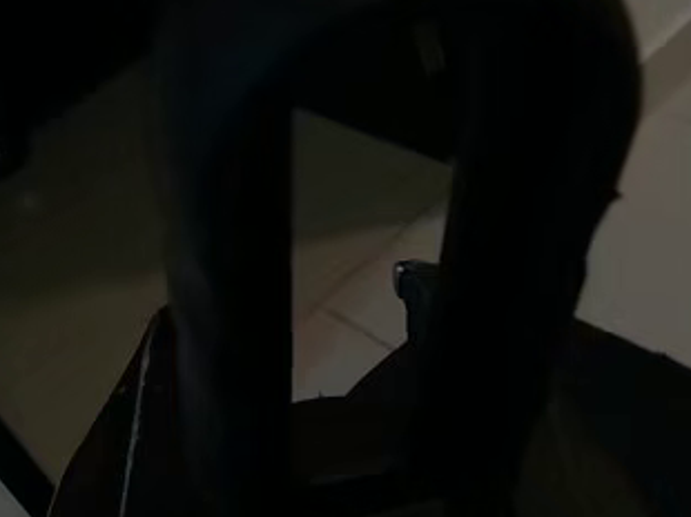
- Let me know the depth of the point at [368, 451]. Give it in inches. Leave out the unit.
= 3.2
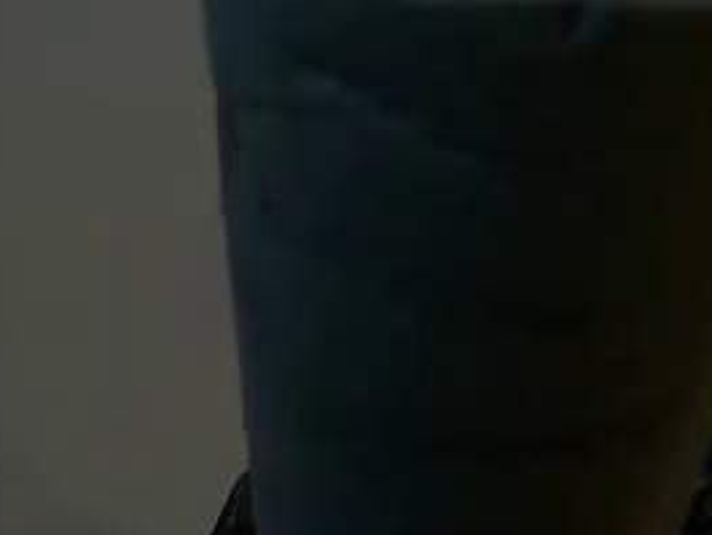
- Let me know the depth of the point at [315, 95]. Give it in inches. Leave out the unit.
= 2.1
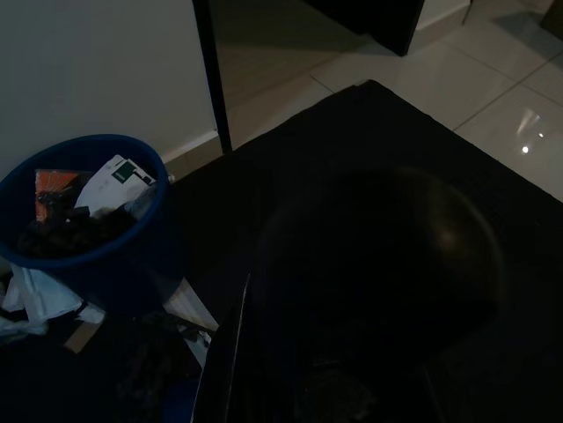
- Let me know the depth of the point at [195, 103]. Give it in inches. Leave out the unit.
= 31.1
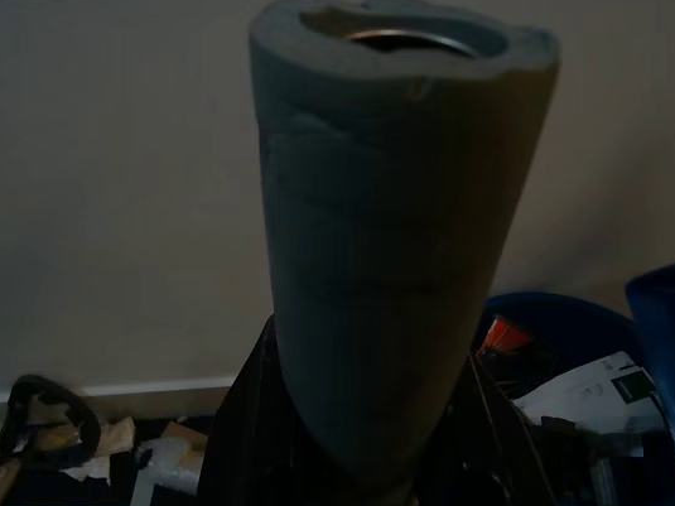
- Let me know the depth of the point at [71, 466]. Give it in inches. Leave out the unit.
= 29.4
